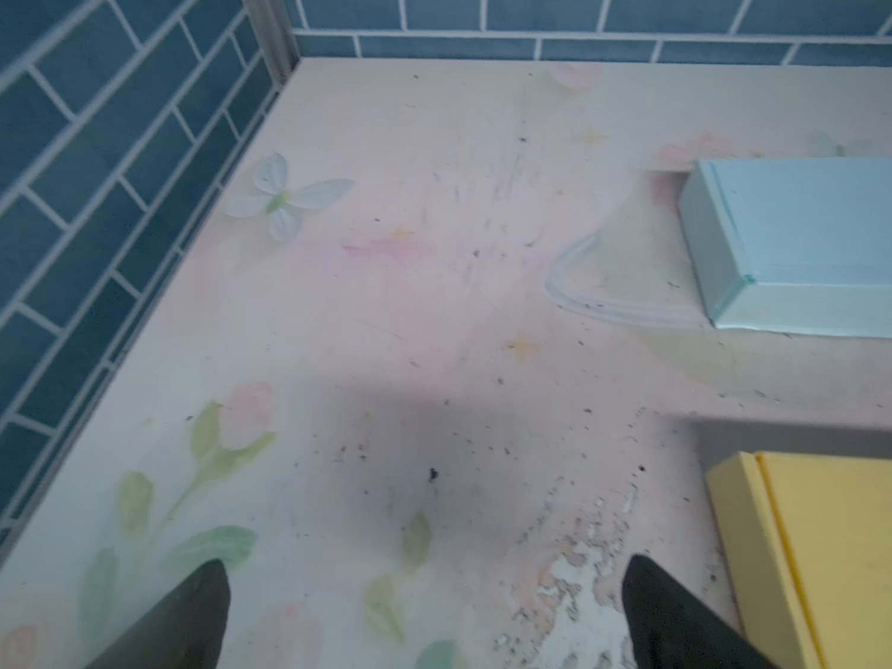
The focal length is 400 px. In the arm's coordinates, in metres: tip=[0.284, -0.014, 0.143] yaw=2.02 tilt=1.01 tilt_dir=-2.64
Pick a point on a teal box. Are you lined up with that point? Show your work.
Teal box: pixel (831, 246)
Spot straight below the gripper: (437, 591)
Offset right in the picture ≈ 0.243 m
Offset up in the picture ≈ 0.166 m
Picture right, in the arm's axes = (cos(yaw), sin(yaw)) = (cos(2.02), sin(2.02)) = (-0.434, 0.901)
Picture up, in the arm's axes = (-sin(yaw), cos(yaw)) = (-0.901, -0.434)
Move = offset right × picture right + offset up × picture up = 0.243 × (-0.434, 0.901) + 0.166 × (-0.901, -0.434) = (-0.255, 0.147) m
Target = tip + move = (0.284, -0.014) + (-0.255, 0.147) = (0.029, 0.133) m
Length of the move = √((-0.255)² + 0.147²) = 0.294 m
Lined up (within 0.02 m)? 0.294 ≥ 0.02, so no
